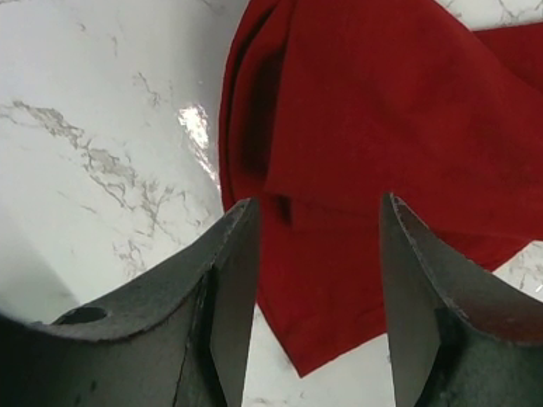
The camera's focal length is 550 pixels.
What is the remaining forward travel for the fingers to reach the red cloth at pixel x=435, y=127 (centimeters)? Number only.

9

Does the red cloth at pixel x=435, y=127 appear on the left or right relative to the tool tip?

right

